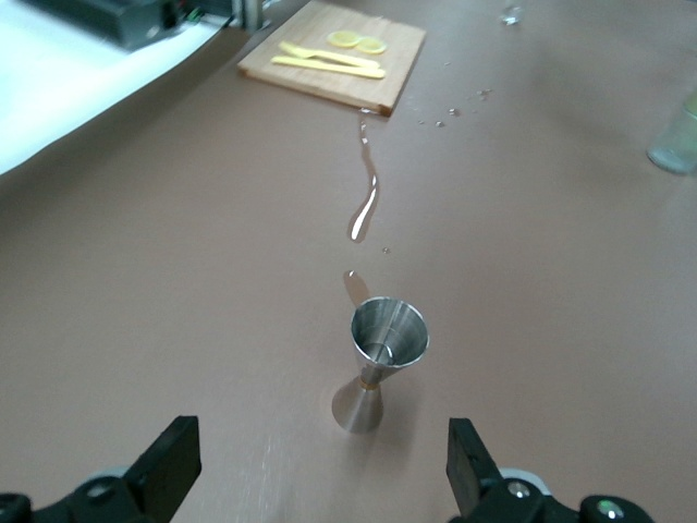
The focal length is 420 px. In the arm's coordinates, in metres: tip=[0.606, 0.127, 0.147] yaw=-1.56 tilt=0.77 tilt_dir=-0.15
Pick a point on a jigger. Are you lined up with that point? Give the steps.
Jigger: at (388, 329)
Going straight down, the gripper lands at: (306, 499)
Offset right in the picture: about 0.045 m
Offset up in the picture: about 0.086 m
Picture right, in the arm's axes = (cos(yaw), sin(yaw)) = (cos(-1.56), sin(-1.56)) = (0.011, -1.000)
Picture up, in the arm's axes = (-sin(yaw), cos(yaw)) = (1.000, 0.011)
Move = offset right * picture right + offset up * picture up = 0.045 * (0.011, -1.000) + 0.086 * (1.000, 0.011) = (0.086, -0.044) m
Goal = tip + move = (0.606, 0.127) + (0.086, -0.044) = (0.692, 0.083) m
Length of the move = sqrt(0.086^2 + (-0.044)^2) = 0.097 m
Lined up (within 0.02 m)? 0.097 >= 0.02, so no
